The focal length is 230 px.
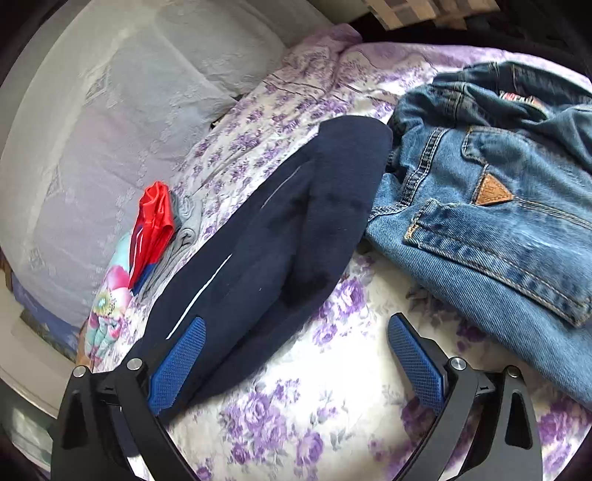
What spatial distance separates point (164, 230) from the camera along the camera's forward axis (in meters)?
0.397

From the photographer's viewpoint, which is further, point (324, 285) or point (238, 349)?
point (238, 349)

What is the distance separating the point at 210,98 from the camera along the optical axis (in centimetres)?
52.8

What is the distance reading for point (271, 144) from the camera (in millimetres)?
435

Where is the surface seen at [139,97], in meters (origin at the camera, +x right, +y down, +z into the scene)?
(-0.500, -0.492, 0.462)

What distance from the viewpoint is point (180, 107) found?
51.8cm

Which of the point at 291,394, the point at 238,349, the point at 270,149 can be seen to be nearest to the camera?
the point at 291,394

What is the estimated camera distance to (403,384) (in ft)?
0.270

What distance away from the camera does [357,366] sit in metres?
0.104

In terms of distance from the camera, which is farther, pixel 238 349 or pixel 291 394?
pixel 238 349

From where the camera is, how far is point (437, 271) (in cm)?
8.8

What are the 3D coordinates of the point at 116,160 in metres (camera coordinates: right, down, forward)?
(-0.643, -0.325, 0.570)

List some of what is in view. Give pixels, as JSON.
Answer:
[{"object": "jeans", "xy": [492, 207]}]

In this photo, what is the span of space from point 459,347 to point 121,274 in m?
0.780

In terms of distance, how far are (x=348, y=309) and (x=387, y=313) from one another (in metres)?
0.026

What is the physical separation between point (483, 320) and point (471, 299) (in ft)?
0.035

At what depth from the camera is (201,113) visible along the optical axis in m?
0.551

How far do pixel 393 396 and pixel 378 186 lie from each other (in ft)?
0.368
